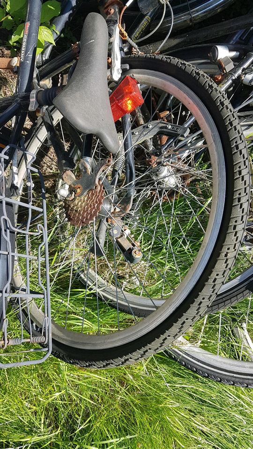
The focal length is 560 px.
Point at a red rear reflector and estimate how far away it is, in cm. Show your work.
Location: (125, 97)
Edge pixels: (114, 121), (135, 79)
Span in the image = √((135 − 114)² + (121 − 79)²) = 47 px
True span ≈ 9.0 cm
Depth = focal length × true span ÷ span in the image = 560 × 9.0 ÷ 47 = 107.2 cm
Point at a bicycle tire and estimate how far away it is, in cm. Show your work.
Location: (221, 242)
Edge pixels: (139, 359), (224, 95)
Span in the image = √((224 − 139)² + (359 − 95)²) = 277 px
True span ≈ 49.6 cm
Depth = focal length × true span ÷ span in the image = 560 × 49.6 ÷ 277 = 100.3 cm
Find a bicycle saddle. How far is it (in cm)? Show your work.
Location: (91, 87)
Edge pixels: (90, 14), (109, 151)
Span in the image = √((109 − 90)² + (151 − 14)²) = 138 px
True span ≈ 24.7 cm
Depth = focal length × true span ÷ span in the image = 560 × 24.7 ÷ 138 = 100.2 cm
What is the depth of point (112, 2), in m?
1.259
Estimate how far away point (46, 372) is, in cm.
133.5
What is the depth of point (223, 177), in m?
0.992
